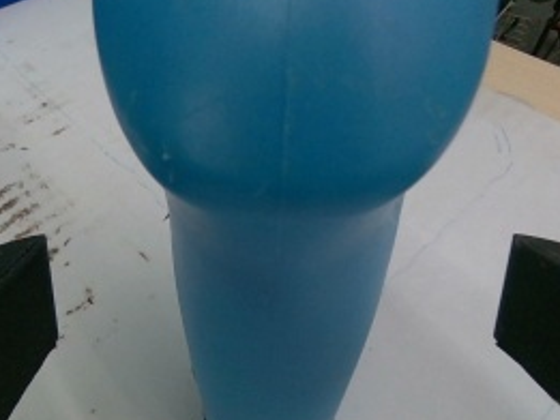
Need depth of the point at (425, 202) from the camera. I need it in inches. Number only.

9.5

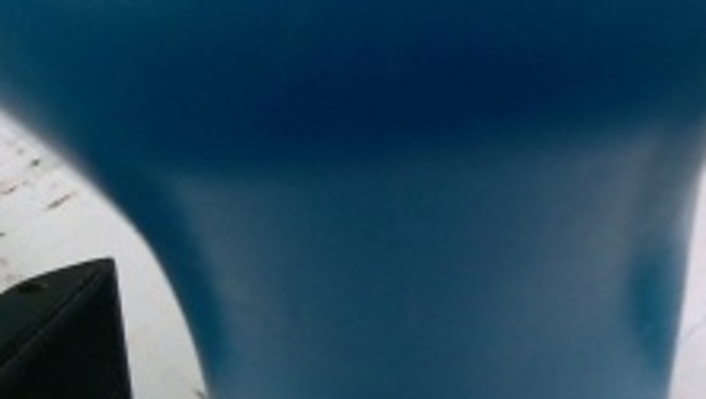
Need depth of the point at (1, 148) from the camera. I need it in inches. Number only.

11.5

